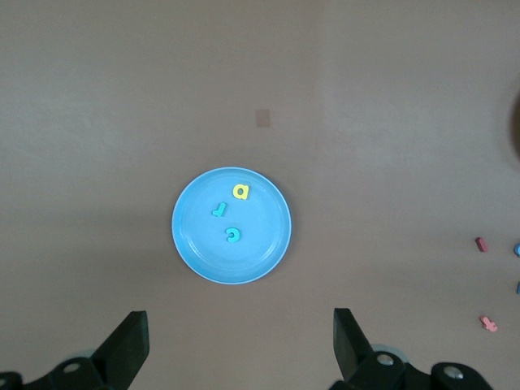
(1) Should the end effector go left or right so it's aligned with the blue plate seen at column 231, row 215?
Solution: Looks like left.
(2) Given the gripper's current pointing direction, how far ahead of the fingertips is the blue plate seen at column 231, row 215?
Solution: I'd say 37.8 cm.
